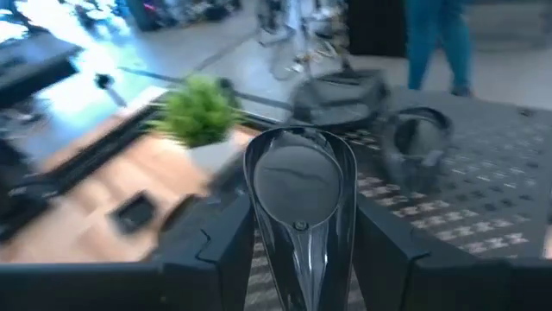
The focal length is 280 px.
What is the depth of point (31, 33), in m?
0.767
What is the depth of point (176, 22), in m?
4.220
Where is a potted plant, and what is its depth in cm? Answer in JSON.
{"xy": [196, 122], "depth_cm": 38.0}
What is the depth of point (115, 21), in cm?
423.3
